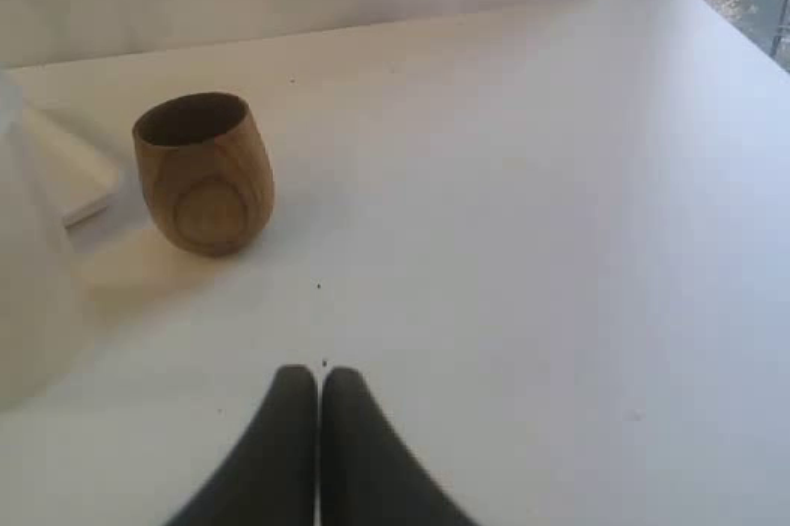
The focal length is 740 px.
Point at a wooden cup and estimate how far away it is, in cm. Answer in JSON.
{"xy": [201, 153], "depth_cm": 41.6}
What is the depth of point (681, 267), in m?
0.392
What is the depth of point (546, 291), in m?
0.393
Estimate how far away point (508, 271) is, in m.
0.412
